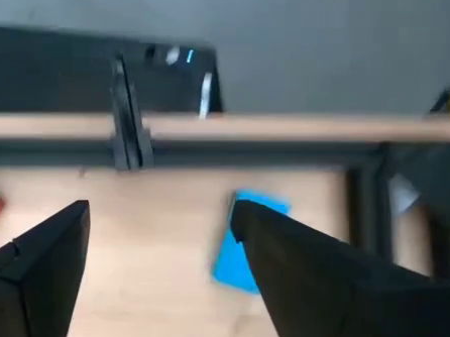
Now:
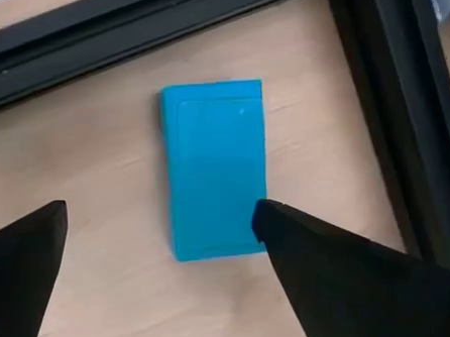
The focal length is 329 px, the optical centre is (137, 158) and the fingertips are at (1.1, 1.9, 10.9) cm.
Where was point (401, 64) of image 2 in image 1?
[370, 225]
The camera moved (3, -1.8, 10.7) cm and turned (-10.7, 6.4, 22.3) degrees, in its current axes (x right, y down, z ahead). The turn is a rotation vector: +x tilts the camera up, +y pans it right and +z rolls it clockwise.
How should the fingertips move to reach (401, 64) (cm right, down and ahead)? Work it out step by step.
In image 1: (370, 225)
Lens distortion: small
Corrected for the turn = (370, 225) rotated by (10.7, -6.4, -22.3) degrees = (316, 82)
Parallax in x = 316 - 401 = -85 px
Pixels from centre = 316 - 137 = 179 px
Depth = (focal length * move right - pixels from centre * move ahead) / parallax = (329 * 3 - 179 * 10.7) / (-85) = (987 - 1915.3) / (-85) = -928.3 / (-85) = 10.9 cm
Right of the camera = (x - centre x) * depth / focal length = (401 - 137) * 10.9 / 329 = 8.7 cm
Down from the camera = (y - centre y) * depth / focal length = (64 - 158) * 10.9 / 329 = -3.1 cm
Offset = (right, down, depth) - fingertips = (8.7, -3.1, 10.9) - (1.1, 1.9, 10.9) = (7.6, -5.0, 0.0) cm
Between the fingers? no
